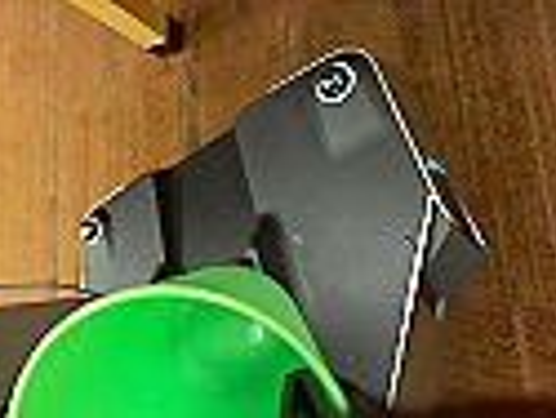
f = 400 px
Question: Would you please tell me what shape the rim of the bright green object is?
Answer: The visible part of its rim is curved, like part of a circle.

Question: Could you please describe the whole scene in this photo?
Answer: A dark grey, angular piece of equipment with light edges lies over a brown wooden surface. A bright green, round-rimmed object is in front of it at the bottom of the view. Part of a yellow item with a dark end shows at the top left.

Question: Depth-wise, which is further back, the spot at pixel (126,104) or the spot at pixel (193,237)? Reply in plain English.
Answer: It's the spot at pixel (126,104).

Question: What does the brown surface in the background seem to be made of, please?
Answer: It seems to be made of wood.

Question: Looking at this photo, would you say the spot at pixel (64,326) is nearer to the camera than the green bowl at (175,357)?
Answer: Yep.

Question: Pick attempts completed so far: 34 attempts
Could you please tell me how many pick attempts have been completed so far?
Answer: So far, 34 attempts have been completed.

